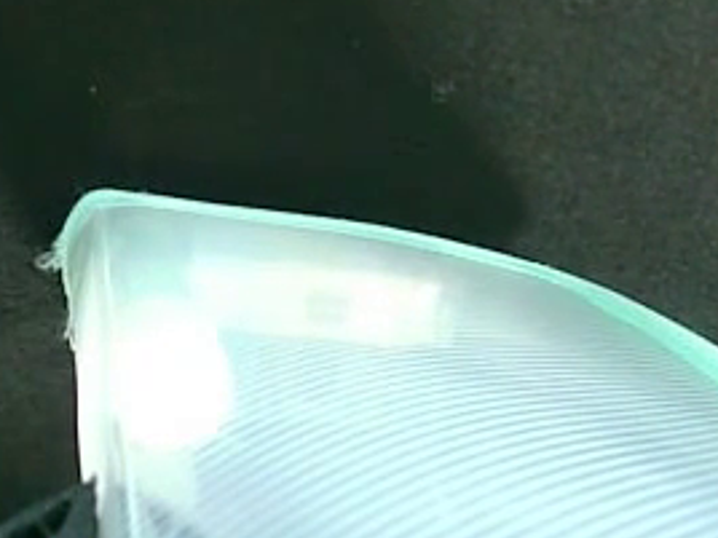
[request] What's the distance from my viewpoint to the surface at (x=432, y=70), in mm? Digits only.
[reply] 240
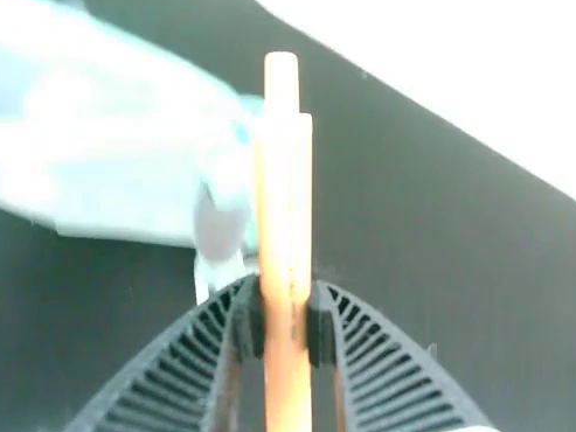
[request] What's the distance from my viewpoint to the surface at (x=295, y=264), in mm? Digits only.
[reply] 130
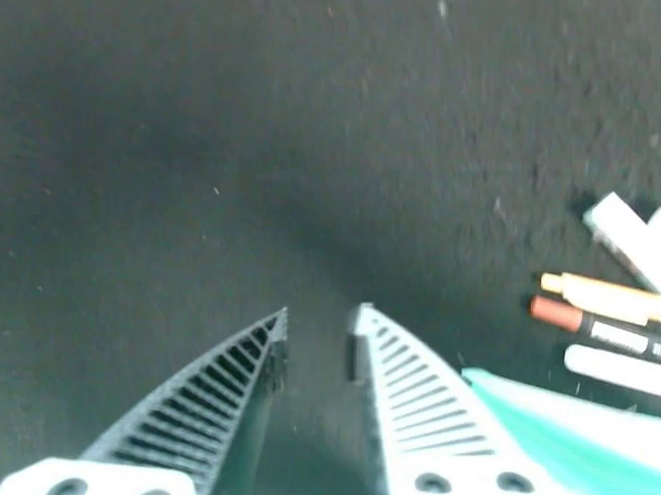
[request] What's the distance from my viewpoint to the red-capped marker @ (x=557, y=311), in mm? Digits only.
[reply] 278
